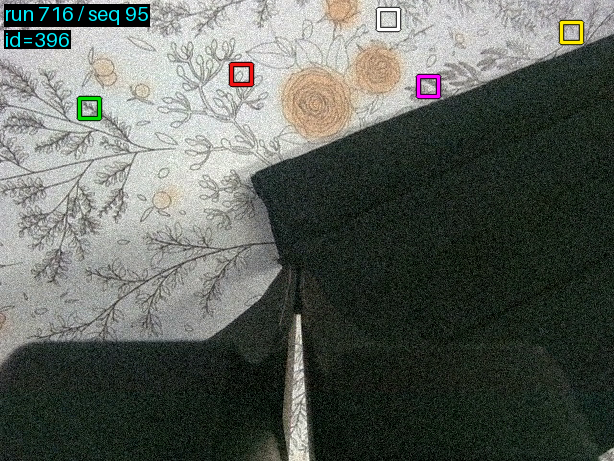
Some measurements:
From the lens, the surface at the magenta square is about 21.7 cm away.
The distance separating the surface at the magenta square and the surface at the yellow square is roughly 10.8 cm.
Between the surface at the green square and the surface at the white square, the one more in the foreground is the surface at the green square.
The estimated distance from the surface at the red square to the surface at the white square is 9.0 cm.
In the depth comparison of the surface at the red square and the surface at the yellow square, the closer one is the surface at the red square.
